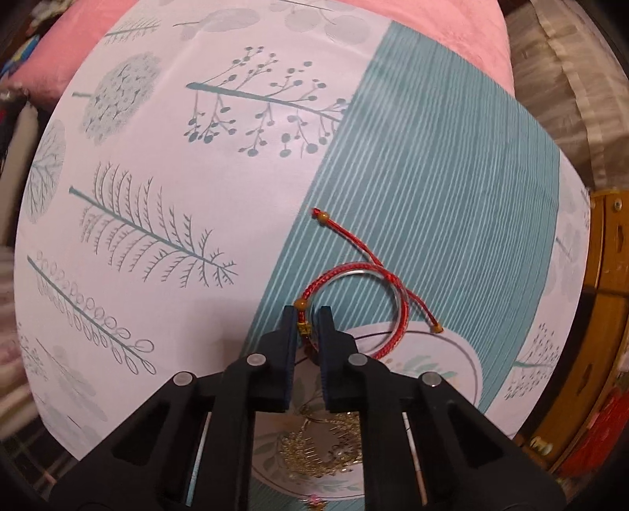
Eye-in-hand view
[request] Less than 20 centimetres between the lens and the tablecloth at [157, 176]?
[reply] yes
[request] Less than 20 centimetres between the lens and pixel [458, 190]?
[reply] yes
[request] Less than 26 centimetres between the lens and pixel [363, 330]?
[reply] yes
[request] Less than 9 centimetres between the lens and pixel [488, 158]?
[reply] no
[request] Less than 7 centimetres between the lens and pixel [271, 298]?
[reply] no
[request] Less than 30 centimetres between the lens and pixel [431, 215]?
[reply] yes
